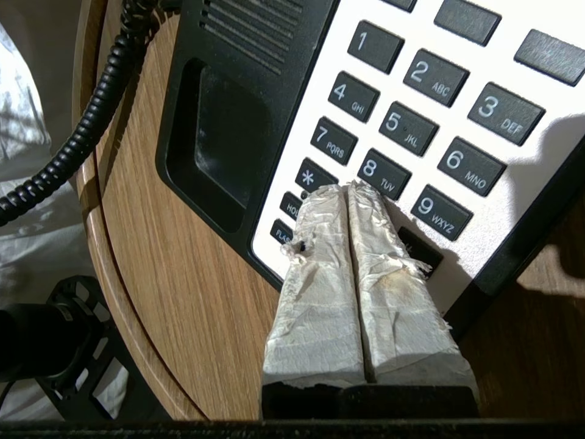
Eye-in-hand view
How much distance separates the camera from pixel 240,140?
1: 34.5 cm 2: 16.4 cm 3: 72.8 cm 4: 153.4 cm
2: 16.4 cm
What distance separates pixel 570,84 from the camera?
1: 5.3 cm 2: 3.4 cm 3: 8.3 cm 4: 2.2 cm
3: 8.3 cm
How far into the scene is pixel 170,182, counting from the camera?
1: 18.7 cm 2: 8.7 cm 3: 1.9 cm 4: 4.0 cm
1: 18.7 cm
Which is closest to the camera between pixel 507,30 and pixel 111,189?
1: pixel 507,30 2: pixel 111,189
1: pixel 507,30
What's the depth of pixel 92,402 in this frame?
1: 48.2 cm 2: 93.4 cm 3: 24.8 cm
1: 48.2 cm
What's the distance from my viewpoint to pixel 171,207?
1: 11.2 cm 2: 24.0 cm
2: 24.0 cm
